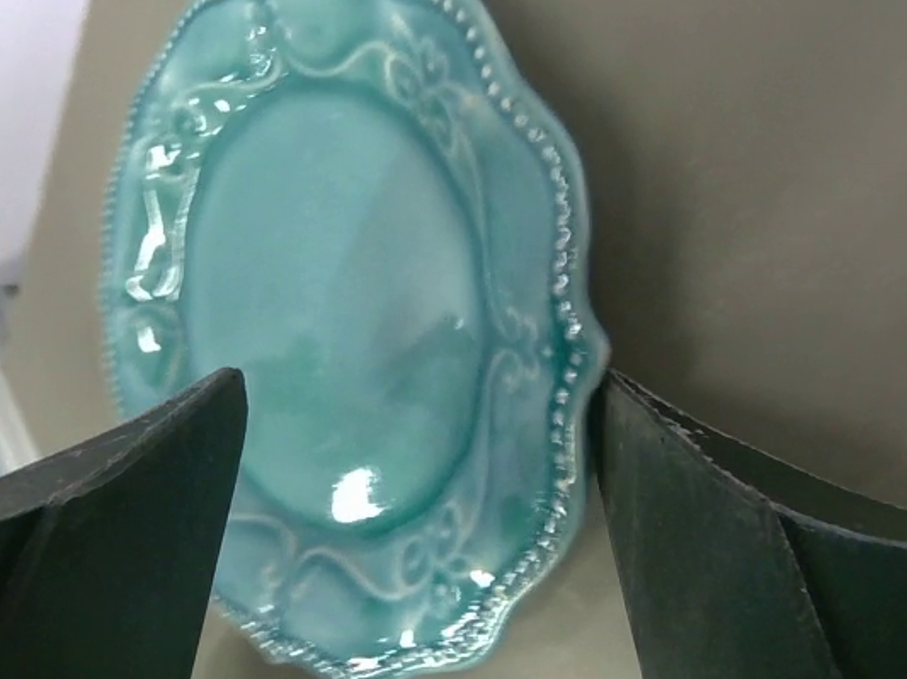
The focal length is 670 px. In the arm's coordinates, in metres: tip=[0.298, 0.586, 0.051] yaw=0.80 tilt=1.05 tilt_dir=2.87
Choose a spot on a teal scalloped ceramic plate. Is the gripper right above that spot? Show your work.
Teal scalloped ceramic plate: pixel (349, 222)
Spot straight below the gripper: (468, 373)
Error right in the picture ≈ -0.044 m
Error up in the picture ≈ 0.040 m
Picture right, in the arm's axes = (cos(yaw), sin(yaw)) = (cos(0.80), sin(0.80)) = (0.697, 0.717)
Picture up, in the arm's axes = (-sin(yaw), cos(yaw)) = (-0.717, 0.697)
Move = error right * picture right + error up * picture up = -0.044 * (0.697, 0.717) + 0.040 * (-0.717, 0.697) = (-0.059, -0.004) m
Target = tip + move = (0.298, 0.586) + (-0.059, -0.004) = (0.239, 0.582) m
Length of the move = sqrt((-0.059)^2 + (-0.004)^2) = 0.059 m
Lined up (within 0.02 m)? 0.059 >= 0.02, so no
